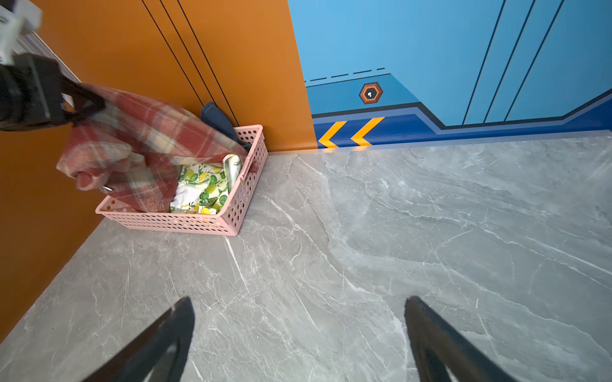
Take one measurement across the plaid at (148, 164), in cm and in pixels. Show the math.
True size ≈ 19.8 cm
Opposite edges: (133, 207), (171, 105)
Size in pixels = √((171 − 133)² + (207 − 105)²) = 109 px
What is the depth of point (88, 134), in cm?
30.2
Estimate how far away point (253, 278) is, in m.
0.376
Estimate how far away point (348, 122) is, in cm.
50.8
